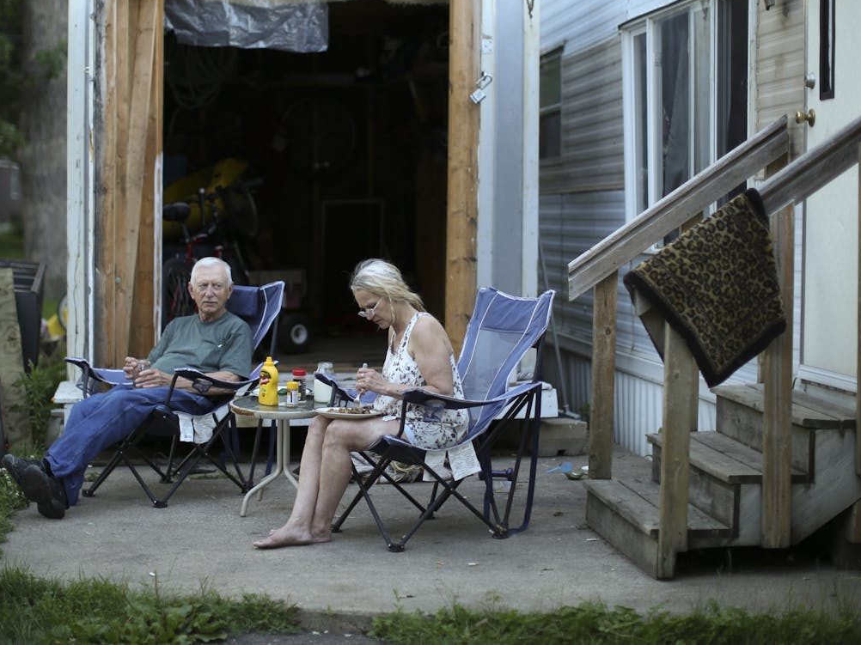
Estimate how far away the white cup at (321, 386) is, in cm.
591.8
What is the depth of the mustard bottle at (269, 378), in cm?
587.9
